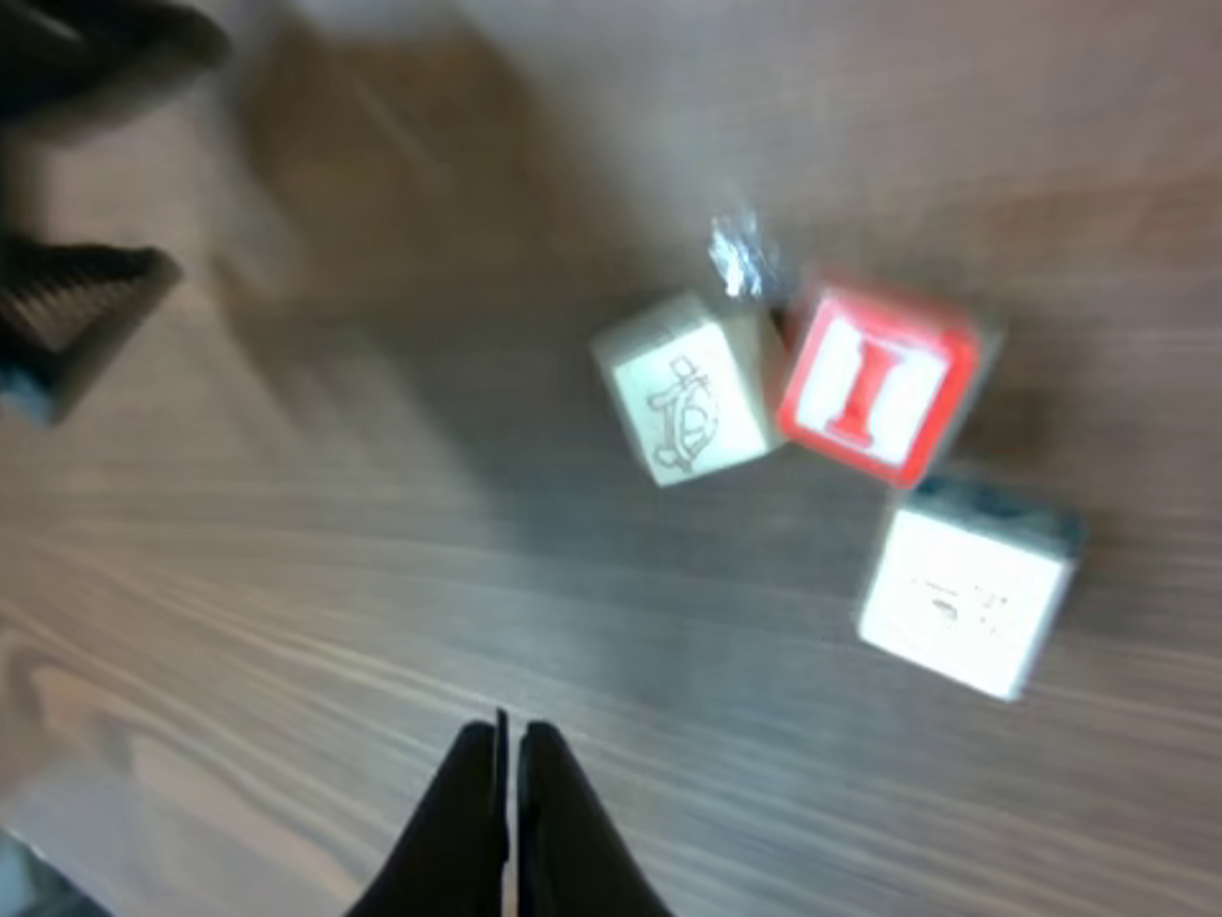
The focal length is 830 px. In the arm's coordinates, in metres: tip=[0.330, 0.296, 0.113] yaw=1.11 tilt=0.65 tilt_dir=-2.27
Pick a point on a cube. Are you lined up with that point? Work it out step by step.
Cube: at (691, 357)
Going straight down, the gripper lands at: (839, 484)
Error right in the picture ≈ -0.025 m
Error up in the picture ≈ 0.031 m
Picture right, in the arm's axes = (cos(yaw), sin(yaw)) = (cos(1.11), sin(1.11)) = (0.445, 0.896)
Picture up, in the arm's axes = (-sin(yaw), cos(yaw)) = (-0.896, 0.445)
Move = error right * picture right + error up * picture up = -0.025 * (0.445, 0.896) + 0.031 * (-0.896, 0.445) = (-0.039, -0.009) m
Target = tip + move = (0.330, 0.296) + (-0.039, -0.009) = (0.291, 0.287) m
Length of the move = sqrt((-0.039)^2 + (-0.009)^2) = 0.040 m
Lined up (within 0.02 m)? 0.040 >= 0.02, so no
